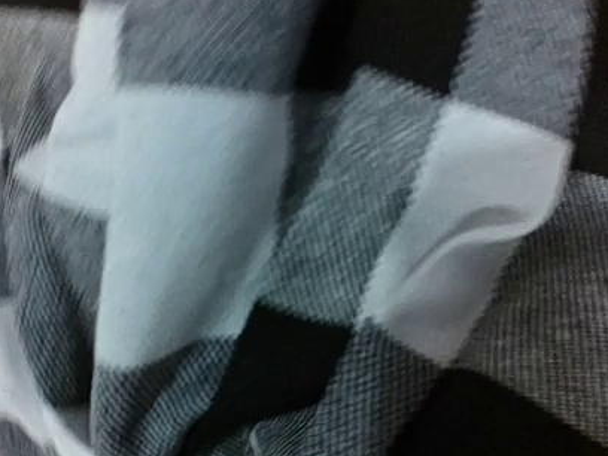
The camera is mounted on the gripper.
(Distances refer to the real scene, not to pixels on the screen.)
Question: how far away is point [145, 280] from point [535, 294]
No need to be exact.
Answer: About 2 inches

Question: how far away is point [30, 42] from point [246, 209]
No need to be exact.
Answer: About 3 inches

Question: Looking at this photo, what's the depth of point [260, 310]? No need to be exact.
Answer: About 3 inches

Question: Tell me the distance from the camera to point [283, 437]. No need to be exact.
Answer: About 3 inches

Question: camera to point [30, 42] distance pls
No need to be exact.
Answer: About 4 inches

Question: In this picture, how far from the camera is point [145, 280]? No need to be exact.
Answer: About 3 inches

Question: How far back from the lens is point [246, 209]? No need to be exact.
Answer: About 3 inches

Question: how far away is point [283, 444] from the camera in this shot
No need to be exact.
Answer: About 3 inches

